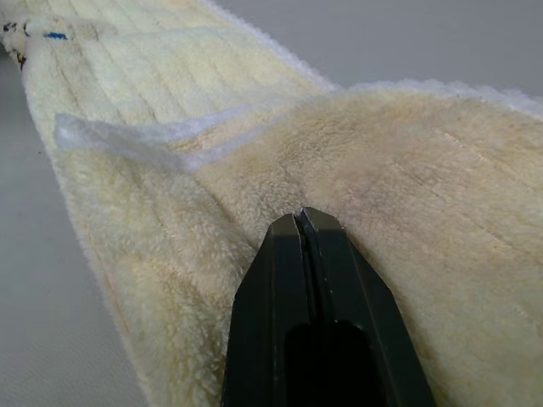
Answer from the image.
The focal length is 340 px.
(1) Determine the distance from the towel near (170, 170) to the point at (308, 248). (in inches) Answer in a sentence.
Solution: The towel near (170, 170) and the point at (308, 248) sit about 2.2 inches from each other.
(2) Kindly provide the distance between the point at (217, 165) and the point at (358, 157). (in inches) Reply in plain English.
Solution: Straight-line distance, the point at (217, 165) to the point at (358, 157): 1.8 inches.
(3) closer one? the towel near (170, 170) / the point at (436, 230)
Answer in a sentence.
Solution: Looking at the towel near (170, 170) and the point at (436, 230), what sits nearer the lens is the point at (436, 230).
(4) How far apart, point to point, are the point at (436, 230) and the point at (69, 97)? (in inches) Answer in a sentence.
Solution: The 3D distance between the point at (436, 230) and the point at (69, 97) comes to 5.3 inches.
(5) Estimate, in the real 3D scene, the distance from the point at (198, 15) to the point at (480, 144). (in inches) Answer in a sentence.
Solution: As the crow flies, the point at (198, 15) to the point at (480, 144) is 6.4 inches.
